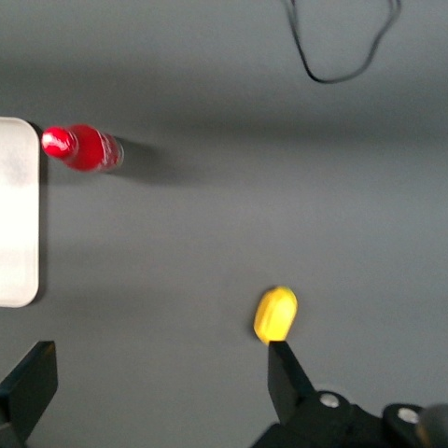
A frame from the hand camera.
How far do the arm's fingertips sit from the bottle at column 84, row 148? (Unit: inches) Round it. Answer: I estimate 10 inches.
